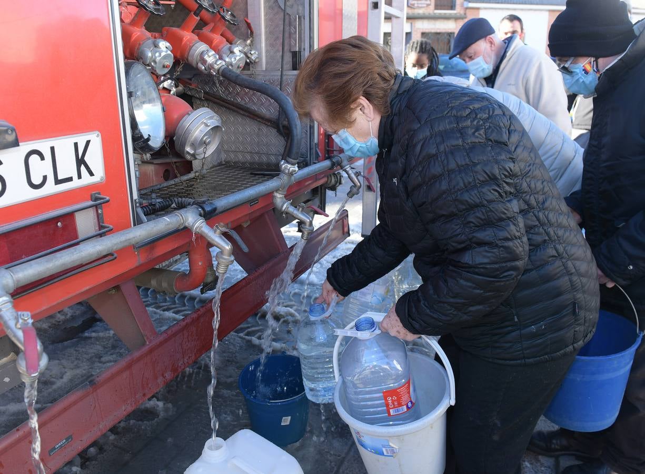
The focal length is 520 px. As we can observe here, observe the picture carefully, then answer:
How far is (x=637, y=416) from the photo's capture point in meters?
2.09

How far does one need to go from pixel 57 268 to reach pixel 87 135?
47cm

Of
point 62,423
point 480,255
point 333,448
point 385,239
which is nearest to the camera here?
point 480,255

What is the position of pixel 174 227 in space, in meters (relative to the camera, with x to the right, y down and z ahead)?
(-0.53, -0.03, 1.85)

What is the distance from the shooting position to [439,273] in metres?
1.58

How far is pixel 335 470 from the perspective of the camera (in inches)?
92.2

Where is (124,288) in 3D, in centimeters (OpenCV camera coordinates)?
(-80, 21, 210)

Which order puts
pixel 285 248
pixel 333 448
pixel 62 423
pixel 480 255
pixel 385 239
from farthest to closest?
1. pixel 285 248
2. pixel 333 448
3. pixel 385 239
4. pixel 62 423
5. pixel 480 255

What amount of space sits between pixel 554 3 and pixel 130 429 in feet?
90.7

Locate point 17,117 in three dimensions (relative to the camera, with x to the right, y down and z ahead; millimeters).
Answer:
(-850, -334, 1449)

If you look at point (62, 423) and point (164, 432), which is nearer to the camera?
point (62, 423)

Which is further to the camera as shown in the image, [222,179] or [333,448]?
[222,179]

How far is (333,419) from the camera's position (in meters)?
2.68

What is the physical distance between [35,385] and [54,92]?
844 millimetres

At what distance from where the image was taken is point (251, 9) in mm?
3400

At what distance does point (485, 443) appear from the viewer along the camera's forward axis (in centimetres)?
182

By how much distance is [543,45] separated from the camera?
23.9 metres

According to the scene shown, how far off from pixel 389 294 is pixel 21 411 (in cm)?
233

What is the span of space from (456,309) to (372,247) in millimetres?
624

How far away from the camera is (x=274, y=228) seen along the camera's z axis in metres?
3.06

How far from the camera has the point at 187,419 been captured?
2666 millimetres

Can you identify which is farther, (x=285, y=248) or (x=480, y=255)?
(x=285, y=248)

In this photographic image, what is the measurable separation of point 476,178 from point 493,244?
0.18 m
